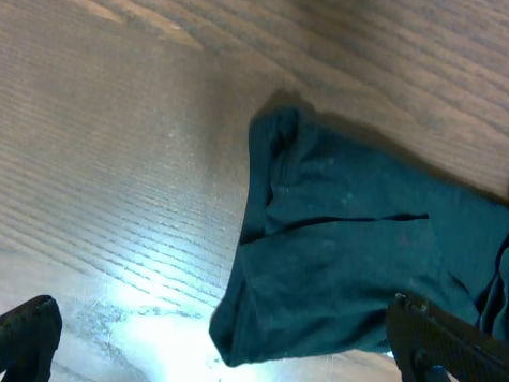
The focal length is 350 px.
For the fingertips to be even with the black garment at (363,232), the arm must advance 13.8 cm.
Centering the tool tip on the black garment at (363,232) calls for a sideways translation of 9.9 cm to the right.
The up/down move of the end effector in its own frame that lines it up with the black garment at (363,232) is 6.4 cm down.
